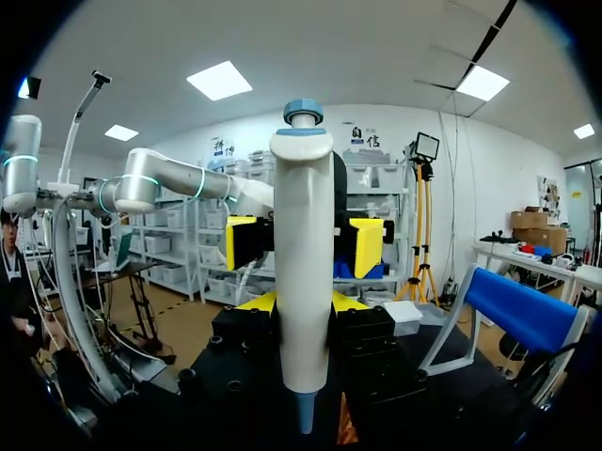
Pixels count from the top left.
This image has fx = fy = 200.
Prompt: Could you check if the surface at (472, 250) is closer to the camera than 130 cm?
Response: Nope.

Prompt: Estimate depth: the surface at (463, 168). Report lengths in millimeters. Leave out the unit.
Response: 2024

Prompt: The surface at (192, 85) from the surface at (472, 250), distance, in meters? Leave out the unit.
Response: 4.188

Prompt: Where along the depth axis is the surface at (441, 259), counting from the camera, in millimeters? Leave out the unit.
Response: 2095

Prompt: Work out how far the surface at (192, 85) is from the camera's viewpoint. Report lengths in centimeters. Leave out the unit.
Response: 166.4

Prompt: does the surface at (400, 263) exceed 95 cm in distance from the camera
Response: Yep.

